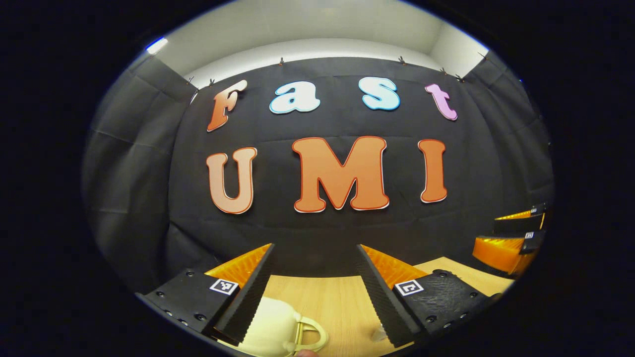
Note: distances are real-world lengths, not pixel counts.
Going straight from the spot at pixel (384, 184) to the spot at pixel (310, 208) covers 33.0cm.
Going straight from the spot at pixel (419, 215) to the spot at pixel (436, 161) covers 29.1cm.
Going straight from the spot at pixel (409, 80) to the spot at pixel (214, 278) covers 104.7cm.
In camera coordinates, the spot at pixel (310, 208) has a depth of 65.9cm.
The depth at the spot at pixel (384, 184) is 61.7cm.
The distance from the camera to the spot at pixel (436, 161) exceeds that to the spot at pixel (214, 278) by 51.9cm.
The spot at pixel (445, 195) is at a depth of 57.0cm.
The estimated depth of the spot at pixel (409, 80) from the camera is 59.3cm.
